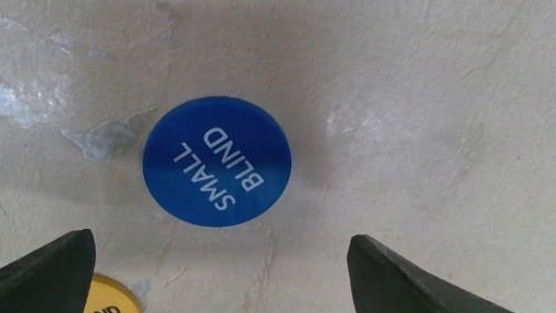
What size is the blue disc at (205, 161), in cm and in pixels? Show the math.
Physical size ≈ 4.8 cm
Endpoints: (143, 161), (290, 161)
Size in the image = 290 - 143 = 147 px
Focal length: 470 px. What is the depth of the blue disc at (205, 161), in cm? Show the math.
Distance from the camera = focal length × physical size / size in the image = 470 × 4.8 / 147 = 15.3 cm
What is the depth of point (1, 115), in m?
0.144
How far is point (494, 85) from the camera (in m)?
0.150
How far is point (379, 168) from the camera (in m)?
0.164
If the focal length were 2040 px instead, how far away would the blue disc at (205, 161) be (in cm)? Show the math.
Distance from the camera = focal length × physical size / size in the image = 2040 × 4.8 / 147 = 66.6 cm
